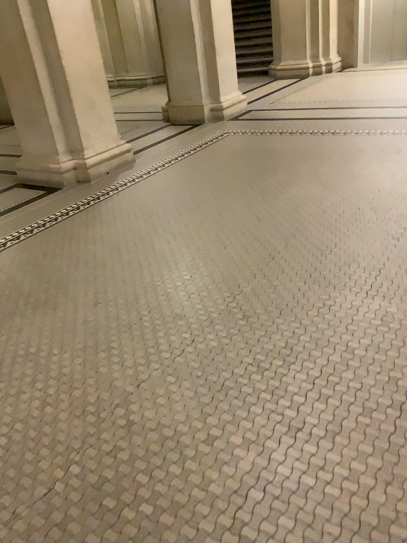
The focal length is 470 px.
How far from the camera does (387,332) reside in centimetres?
203

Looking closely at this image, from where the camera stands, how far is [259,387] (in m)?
1.85

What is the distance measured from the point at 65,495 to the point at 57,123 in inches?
152

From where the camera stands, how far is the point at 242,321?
227cm

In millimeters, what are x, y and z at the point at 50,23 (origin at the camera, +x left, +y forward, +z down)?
(1381, 4172, -2237)

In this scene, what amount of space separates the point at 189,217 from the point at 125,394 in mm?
1895

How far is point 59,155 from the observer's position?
185 inches

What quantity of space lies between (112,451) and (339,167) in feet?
11.0

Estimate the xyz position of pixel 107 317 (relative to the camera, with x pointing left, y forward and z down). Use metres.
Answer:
(0.50, 2.46, 0.24)

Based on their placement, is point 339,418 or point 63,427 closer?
point 339,418

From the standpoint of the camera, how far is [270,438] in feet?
5.34

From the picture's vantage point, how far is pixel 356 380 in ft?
5.95

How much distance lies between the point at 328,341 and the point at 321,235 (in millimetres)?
1105

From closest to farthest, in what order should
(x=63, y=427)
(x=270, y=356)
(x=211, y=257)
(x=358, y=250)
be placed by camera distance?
(x=63, y=427) < (x=270, y=356) < (x=358, y=250) < (x=211, y=257)

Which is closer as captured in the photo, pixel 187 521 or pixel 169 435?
pixel 187 521

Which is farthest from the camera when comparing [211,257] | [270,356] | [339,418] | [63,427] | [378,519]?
[211,257]

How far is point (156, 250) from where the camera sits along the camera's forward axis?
311 cm

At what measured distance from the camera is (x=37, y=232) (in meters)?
3.70

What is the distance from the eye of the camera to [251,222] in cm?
334

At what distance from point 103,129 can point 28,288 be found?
256 centimetres

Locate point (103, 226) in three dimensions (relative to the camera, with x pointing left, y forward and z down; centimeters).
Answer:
(78, 364, -35)

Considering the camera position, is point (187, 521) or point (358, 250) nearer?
point (187, 521)

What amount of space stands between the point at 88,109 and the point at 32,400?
3461mm
